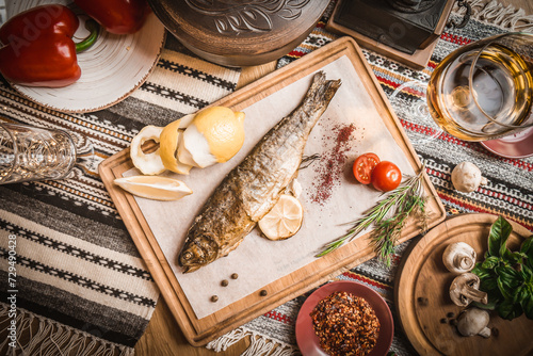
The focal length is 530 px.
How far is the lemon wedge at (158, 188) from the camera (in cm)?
57.5
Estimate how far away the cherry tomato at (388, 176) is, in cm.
56.9
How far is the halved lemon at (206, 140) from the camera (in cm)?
54.5
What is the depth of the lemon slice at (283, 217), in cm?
57.4
